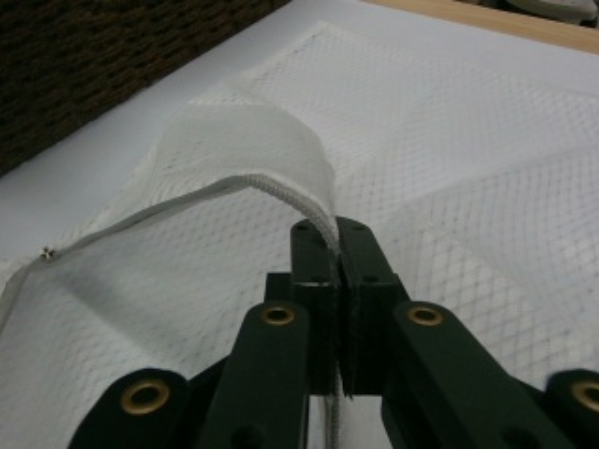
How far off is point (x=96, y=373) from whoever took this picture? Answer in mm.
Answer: Approximately 173 millimeters.
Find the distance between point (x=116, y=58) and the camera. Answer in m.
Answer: Approximately 0.29 meters.
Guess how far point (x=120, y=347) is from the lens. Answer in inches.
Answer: Approximately 7 inches.
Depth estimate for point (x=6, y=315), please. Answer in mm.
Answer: Approximately 193 millimeters.
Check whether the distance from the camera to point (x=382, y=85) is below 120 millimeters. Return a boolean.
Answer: False
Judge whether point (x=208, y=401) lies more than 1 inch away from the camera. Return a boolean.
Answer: True
